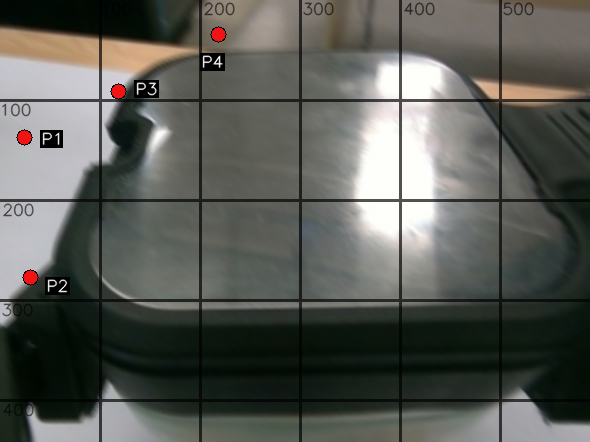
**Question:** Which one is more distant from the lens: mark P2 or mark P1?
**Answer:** Mark P1.

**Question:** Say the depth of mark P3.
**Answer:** 28.3 cm.

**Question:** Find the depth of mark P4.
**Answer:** 171.8 cm.

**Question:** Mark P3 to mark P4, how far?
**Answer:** 161.8 cm.

